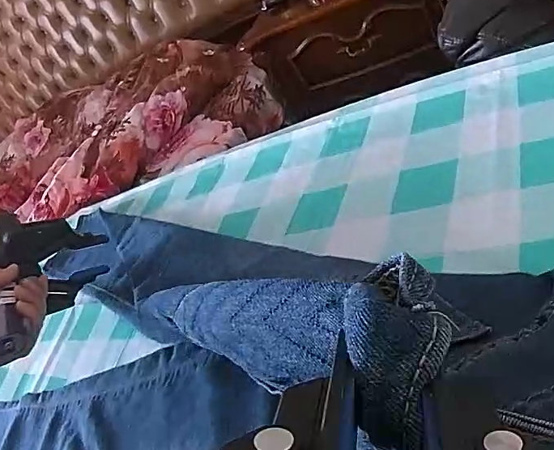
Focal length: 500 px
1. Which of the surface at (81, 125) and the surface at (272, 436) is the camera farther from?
The surface at (81, 125).
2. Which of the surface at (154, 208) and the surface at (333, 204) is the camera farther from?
The surface at (154, 208).
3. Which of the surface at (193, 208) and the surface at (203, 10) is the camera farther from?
The surface at (203, 10).
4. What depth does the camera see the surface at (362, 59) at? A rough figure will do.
1.14 metres.
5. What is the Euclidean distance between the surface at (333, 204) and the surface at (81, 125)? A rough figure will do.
1.35 metres.
